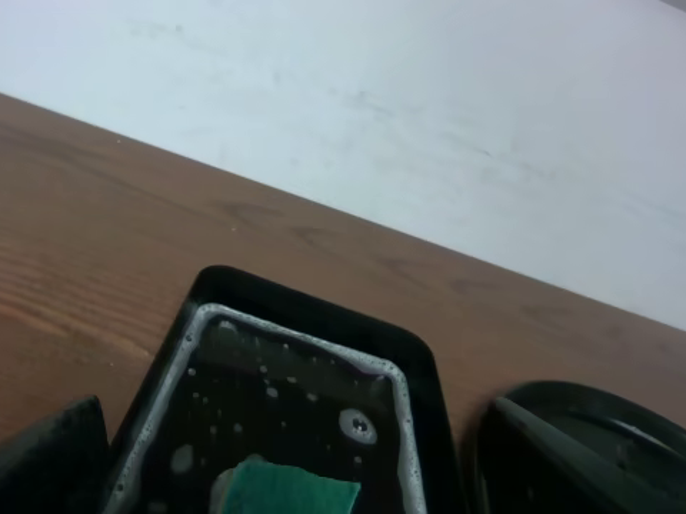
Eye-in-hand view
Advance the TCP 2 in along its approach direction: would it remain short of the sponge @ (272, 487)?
yes
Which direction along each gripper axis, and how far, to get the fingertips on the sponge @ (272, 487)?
left 0.4 in, then down 5.0 in, then forward 3.3 in
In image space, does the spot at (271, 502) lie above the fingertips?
no
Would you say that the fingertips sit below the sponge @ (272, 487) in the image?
no
